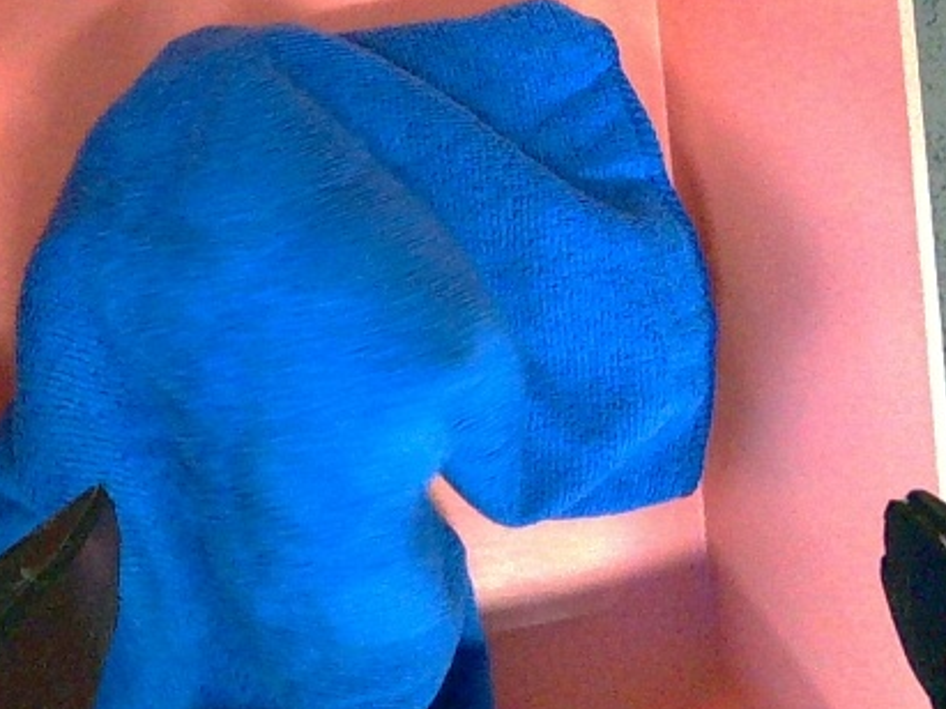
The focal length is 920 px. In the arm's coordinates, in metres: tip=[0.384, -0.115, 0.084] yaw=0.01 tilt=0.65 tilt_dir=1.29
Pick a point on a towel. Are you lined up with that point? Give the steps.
Towel: pixel (341, 270)
Spot straight below the gripper: (342, 455)
Offset right in the picture ~ -0.002 m
Offset up in the picture ~ 0.041 m
Picture right, in the arm's axes = (cos(yaw), sin(yaw)) = (cos(0.01), sin(0.01)) = (1.000, 0.010)
Picture up, in the arm's axes = (-sin(yaw), cos(yaw)) = (-0.010, 1.000)
Move = offset right * picture right + offset up * picture up = -0.002 * (1.000, 0.010) + 0.041 * (-0.010, 1.000) = (-0.002, 0.041) m
Target = tip + move = (0.384, -0.115) + (-0.002, 0.041) = (0.382, -0.074) m
Length of the move = sqrt((-0.002)**2 + 0.041**2) = 0.041 m
Lined up (within 0.02 m)? 0.041 >= 0.02, so no
